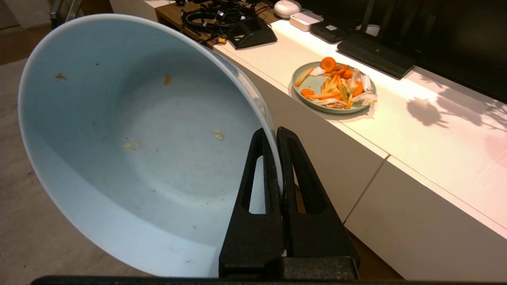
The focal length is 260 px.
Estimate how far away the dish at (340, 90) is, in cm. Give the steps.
True span ~ 19.9 cm
Edges: (295, 71), (371, 103)
Apparent span = sqrt((371 - 295)**2 + (103 - 71)**2) = 82 px
Depth = focal length * true span / apparent span = 260 * 19.9 / 82 = 63.1 cm
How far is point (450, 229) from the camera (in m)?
0.462
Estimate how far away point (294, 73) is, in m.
0.633
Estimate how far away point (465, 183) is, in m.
0.458
